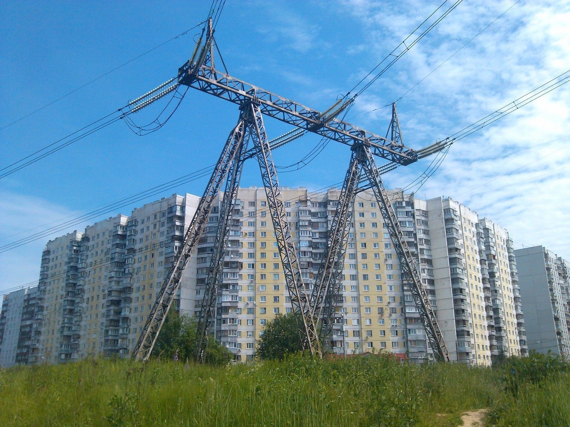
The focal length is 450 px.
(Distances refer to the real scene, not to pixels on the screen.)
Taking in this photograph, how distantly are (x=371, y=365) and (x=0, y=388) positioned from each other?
10247mm

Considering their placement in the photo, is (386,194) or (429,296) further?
(429,296)

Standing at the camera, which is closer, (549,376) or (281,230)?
(549,376)

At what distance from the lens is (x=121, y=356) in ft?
66.2

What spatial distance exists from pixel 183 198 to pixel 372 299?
36.5m

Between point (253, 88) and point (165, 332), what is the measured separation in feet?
120

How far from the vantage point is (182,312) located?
69.2 metres

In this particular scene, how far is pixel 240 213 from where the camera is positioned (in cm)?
7838

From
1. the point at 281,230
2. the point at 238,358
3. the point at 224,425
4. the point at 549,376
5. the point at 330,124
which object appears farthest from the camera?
the point at 238,358

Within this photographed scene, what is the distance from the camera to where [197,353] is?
24.2 meters

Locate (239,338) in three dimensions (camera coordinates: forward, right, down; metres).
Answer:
(71.62, -7.15, 19.71)

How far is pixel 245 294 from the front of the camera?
243 ft

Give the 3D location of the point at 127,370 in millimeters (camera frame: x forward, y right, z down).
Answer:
(11086, -3854, 3834)

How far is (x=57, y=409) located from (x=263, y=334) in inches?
1991

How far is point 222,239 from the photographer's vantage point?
82.6 ft

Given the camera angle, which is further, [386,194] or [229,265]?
[229,265]

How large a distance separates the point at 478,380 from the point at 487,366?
23.3ft

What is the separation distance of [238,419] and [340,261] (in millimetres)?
22170

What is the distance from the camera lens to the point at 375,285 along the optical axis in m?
76.4

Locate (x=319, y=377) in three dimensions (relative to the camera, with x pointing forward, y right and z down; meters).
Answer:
(10.92, 0.83, 3.95)

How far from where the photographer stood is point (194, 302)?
7488 cm

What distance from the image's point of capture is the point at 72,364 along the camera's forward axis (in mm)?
13805

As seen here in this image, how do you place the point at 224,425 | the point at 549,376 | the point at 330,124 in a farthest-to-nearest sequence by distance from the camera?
the point at 330,124 → the point at 549,376 → the point at 224,425
